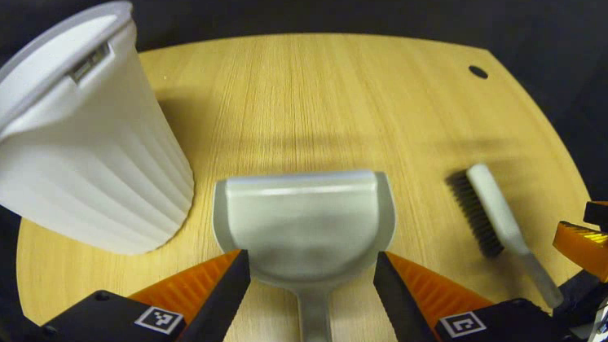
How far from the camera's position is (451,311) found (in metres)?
0.075

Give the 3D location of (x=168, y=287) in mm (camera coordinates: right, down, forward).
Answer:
(-60, 60, 93)

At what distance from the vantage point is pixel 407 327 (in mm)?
78

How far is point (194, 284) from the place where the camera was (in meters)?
0.100

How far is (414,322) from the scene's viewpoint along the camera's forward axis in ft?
0.242

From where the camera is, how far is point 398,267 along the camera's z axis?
120 millimetres

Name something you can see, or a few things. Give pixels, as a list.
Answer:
- white ribbed garbage bin (70, 136)
- wooden table (319, 94)
- small broom (500, 221)
- grey dustpan (304, 227)

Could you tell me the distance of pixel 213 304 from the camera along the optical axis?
0.087 m

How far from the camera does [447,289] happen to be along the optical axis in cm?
9.3

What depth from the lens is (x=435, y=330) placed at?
6.5cm
